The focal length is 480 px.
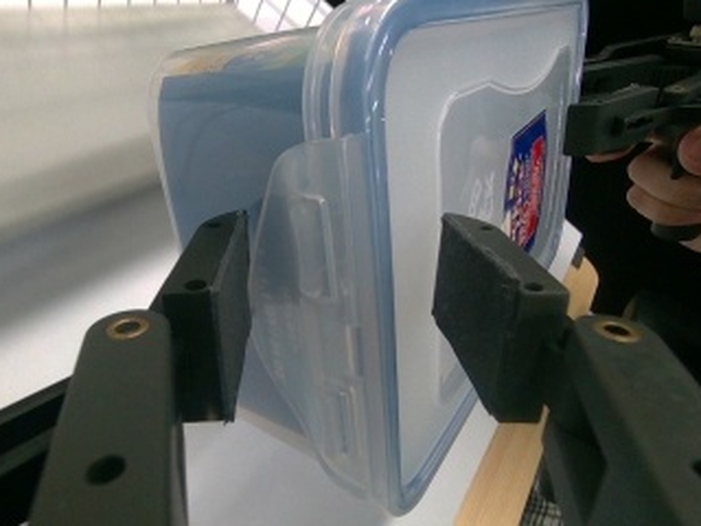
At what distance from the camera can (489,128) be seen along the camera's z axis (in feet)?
0.588

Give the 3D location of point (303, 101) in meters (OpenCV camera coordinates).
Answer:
(-0.010, -0.035, 0.104)

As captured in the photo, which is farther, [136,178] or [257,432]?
[136,178]

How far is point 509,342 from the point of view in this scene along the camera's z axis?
83 mm

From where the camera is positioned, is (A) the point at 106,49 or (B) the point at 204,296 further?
(A) the point at 106,49

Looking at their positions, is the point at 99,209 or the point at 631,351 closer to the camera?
the point at 631,351

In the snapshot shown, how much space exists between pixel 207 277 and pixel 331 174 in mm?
37

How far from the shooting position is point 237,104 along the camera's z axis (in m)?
0.120

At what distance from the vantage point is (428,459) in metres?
0.180

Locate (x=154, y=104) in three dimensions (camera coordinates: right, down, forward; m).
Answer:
(-0.061, -0.049, 0.143)

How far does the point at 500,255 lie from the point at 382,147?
33mm

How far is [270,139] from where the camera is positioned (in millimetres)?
117

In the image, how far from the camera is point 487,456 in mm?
286

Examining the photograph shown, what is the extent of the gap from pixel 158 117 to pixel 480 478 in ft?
0.820

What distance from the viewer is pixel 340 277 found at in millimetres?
115

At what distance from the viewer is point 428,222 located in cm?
14.4

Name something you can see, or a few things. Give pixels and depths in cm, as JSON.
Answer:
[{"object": "box", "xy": [375, 220], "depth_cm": 10.5}]

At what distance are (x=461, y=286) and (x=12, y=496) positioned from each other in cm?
8.5
